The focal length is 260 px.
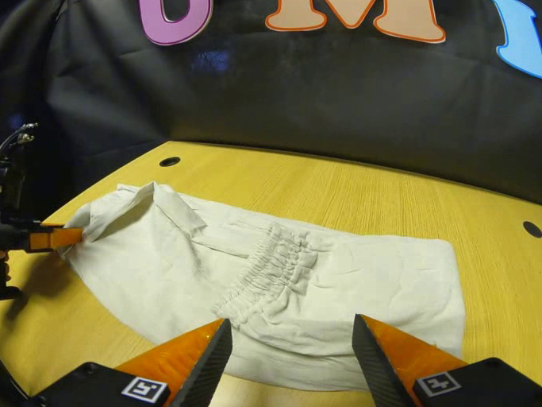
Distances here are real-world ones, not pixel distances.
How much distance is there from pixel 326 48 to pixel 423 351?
21.22 inches

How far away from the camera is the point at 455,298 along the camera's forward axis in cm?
20.3

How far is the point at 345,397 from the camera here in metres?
0.157

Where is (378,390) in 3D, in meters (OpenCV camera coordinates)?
(0.047, 0.097, 0.078)

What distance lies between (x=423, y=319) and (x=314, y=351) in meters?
0.114

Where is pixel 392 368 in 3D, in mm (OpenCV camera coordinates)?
(51, 79, 77)

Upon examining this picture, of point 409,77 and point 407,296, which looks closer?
point 407,296

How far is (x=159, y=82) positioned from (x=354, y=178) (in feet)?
1.912

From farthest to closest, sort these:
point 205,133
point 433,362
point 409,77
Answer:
point 205,133 > point 409,77 > point 433,362

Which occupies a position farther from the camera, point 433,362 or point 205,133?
point 205,133

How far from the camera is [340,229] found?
0.373 m

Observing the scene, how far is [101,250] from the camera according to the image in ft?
1.069

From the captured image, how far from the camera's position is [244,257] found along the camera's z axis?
0.316 meters

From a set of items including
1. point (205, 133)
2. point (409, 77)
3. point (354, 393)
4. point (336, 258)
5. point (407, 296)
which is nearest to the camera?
point (354, 393)

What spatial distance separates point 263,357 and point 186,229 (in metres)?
0.230

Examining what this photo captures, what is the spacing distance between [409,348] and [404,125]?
19.52 inches

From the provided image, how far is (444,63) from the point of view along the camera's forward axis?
1.082 ft

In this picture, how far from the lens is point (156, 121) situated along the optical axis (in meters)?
0.684

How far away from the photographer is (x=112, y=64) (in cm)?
55.3

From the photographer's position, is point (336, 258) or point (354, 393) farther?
point (336, 258)

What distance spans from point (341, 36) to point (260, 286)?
505 millimetres

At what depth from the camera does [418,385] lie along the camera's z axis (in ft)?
0.184

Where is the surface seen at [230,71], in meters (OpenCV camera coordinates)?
(-0.098, -0.348, 0.511)
